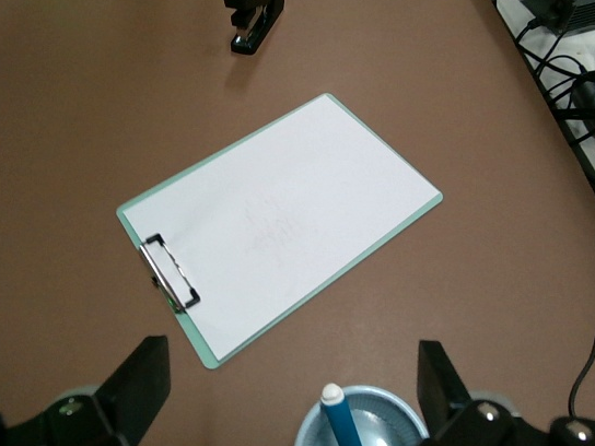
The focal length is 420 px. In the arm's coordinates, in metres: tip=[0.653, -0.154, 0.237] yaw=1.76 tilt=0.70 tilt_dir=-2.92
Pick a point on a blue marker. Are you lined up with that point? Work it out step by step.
Blue marker: pixel (334, 401)
Spot straight below the gripper: (315, 400)
Error right in the image ≈ 0.013 m
Error up in the image ≈ -0.002 m
Image right, in the arm's axes = (cos(yaw), sin(yaw)) = (cos(1.76), sin(1.76)) = (-0.188, 0.982)
Image up, in the arm's axes = (-sin(yaw), cos(yaw)) = (-0.982, -0.188)
Move = error right × image right + error up × image up = 0.013 × (-0.188, 0.982) + (-0.002) × (-0.982, -0.188) = (0.000, 0.013) m
Target = tip + move = (0.653, -0.154) + (0.000, 0.013) = (0.653, -0.141) m
Distance to move = √(0.000² + 0.013²) = 0.013 m
Lined up (within 0.02 m)? 0.013 < 0.02, so yes
